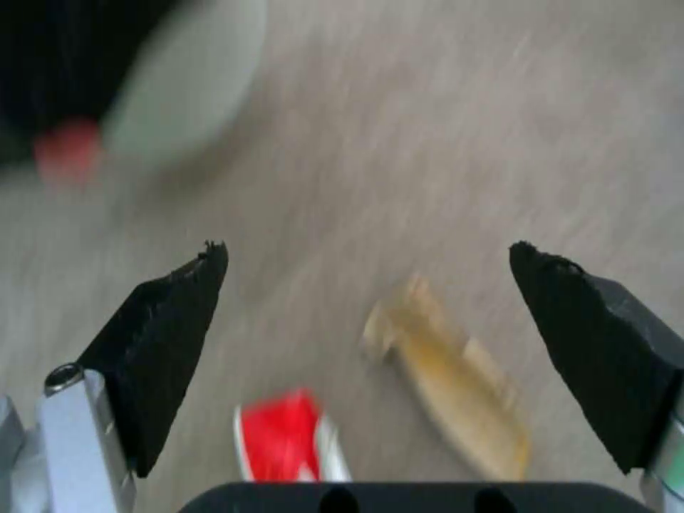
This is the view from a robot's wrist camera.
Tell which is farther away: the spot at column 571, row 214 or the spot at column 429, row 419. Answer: spot at column 571, row 214
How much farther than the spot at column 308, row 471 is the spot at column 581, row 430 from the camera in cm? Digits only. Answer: 6.5
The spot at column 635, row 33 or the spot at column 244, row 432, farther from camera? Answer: spot at column 635, row 33
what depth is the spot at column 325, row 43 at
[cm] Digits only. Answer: 51.3
